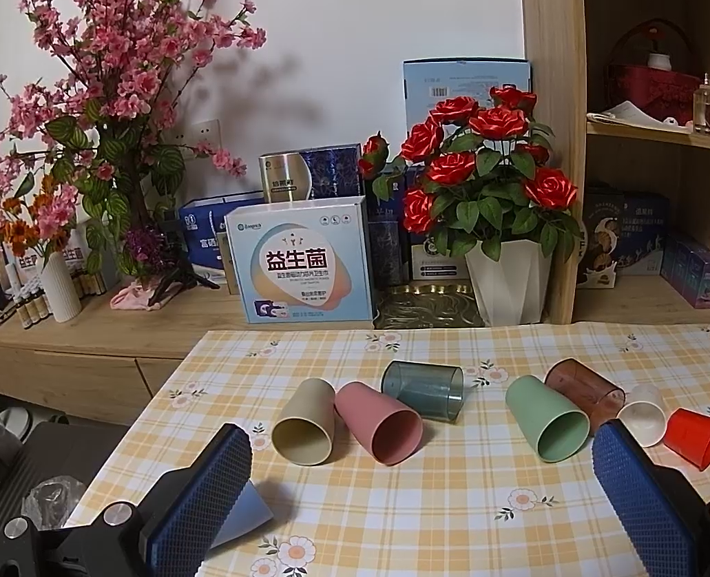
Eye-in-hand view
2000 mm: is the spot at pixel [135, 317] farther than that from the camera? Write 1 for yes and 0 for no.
0

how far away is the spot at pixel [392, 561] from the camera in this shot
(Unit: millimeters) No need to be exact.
around 344 mm

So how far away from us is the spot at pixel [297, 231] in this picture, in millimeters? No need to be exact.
around 796 mm

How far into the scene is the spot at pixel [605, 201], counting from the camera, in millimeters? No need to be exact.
around 776 mm

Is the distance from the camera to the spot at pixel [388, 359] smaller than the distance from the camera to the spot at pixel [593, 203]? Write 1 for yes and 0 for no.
1

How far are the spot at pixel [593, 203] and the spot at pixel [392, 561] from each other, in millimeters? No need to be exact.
around 783 mm

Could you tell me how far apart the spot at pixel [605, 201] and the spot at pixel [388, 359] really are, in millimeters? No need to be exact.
around 575 mm

